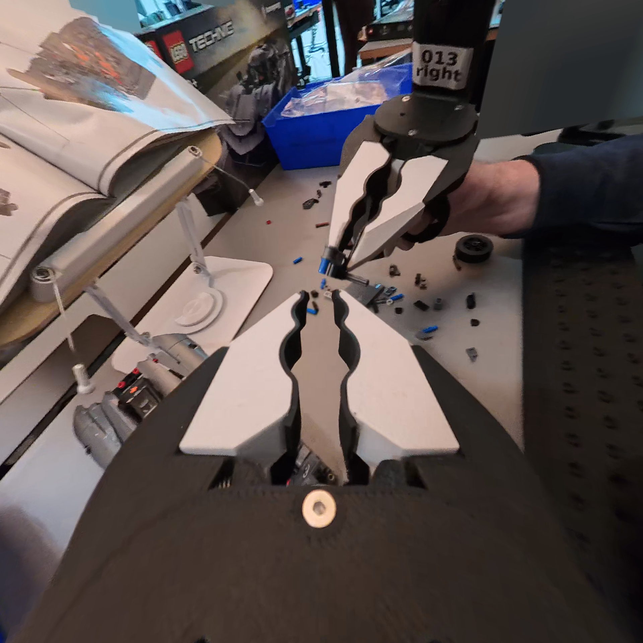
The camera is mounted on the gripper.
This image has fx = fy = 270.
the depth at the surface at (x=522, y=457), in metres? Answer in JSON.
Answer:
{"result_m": 0.061}
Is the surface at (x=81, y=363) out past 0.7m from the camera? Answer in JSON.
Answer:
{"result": false}
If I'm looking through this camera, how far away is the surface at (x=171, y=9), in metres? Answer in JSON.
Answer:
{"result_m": 3.170}
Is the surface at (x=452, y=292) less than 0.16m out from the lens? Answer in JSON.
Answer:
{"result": false}
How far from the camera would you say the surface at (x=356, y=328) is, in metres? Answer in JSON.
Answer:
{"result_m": 0.104}
